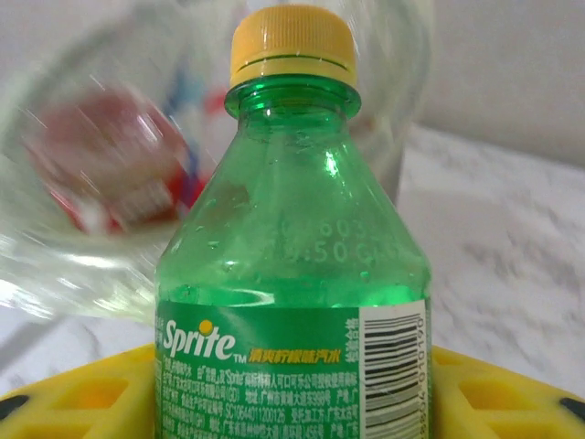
Is pixel x=498, y=263 or pixel x=151, y=62 the nearer one?
A: pixel x=151, y=62 B: pixel x=498, y=263
A
I need the actual distance from pixel x=151, y=62 to pixel x=479, y=40, not the on-screen one.
A: 132.3 centimetres B: 36.9 centimetres C: 69.8 centimetres D: 250.6 centimetres
B
Who's farther from the camera here, pixel x=447, y=33 or pixel x=176, y=62?
A: pixel x=176, y=62 B: pixel x=447, y=33
B
